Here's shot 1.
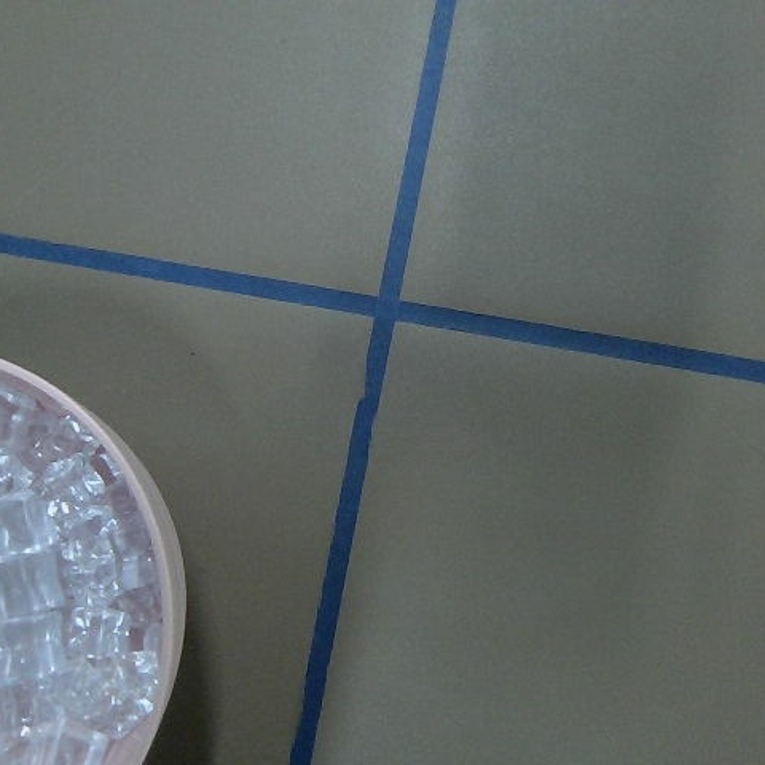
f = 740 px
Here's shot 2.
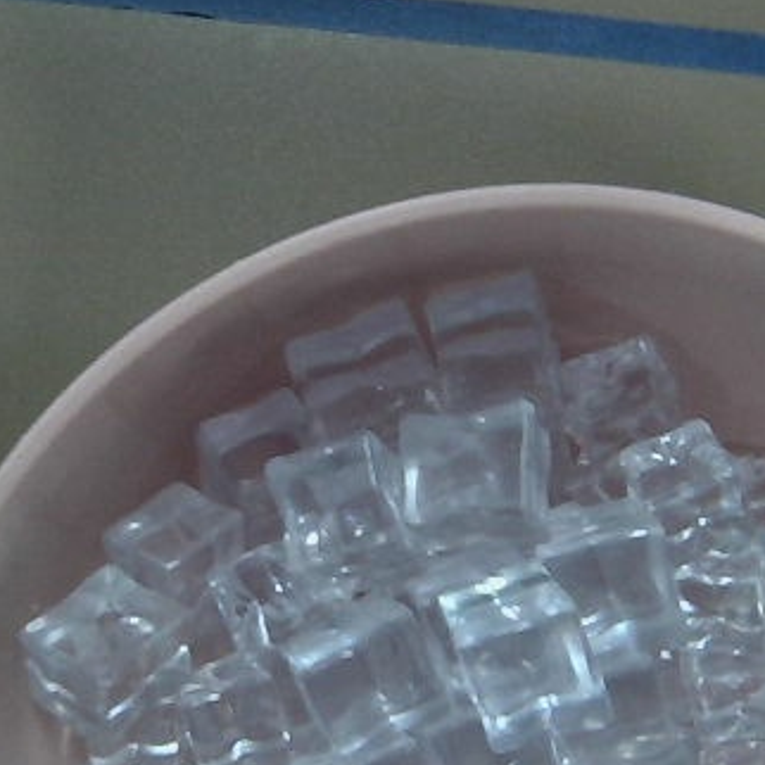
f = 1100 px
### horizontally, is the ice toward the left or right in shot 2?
left

